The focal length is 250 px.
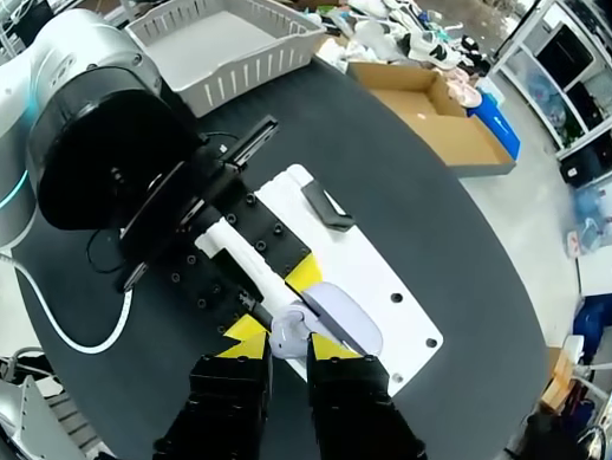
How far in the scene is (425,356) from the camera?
26.0 centimetres

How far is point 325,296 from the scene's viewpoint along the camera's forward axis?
0.111 m

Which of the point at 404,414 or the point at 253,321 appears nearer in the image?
the point at 253,321

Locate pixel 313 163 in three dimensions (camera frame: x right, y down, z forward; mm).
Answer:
(10, -85, 312)

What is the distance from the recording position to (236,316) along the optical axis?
4.62 inches

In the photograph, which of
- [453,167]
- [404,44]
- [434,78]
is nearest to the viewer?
[453,167]

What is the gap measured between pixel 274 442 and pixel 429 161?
1.454 ft

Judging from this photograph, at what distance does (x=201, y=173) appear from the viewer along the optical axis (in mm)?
112

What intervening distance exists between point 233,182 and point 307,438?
0.304 metres

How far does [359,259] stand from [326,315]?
180mm

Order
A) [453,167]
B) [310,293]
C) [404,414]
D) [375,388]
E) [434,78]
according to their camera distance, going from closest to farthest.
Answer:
[375,388], [310,293], [404,414], [453,167], [434,78]

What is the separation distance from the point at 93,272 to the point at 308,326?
0.325 meters

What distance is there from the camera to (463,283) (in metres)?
0.295

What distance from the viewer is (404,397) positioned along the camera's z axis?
251mm

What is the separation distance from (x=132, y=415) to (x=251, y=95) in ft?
1.638

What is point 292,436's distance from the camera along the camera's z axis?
0.228m

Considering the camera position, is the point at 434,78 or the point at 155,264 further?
the point at 434,78

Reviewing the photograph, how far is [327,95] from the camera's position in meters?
0.346

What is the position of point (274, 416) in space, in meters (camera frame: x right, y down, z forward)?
(-0.033, 0.221, 0.233)

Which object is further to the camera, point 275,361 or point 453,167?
point 453,167

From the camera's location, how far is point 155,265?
0.117 meters

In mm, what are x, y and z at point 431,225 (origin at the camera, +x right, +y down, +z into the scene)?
(171, -8, 309)

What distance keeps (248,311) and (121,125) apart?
4.05 inches
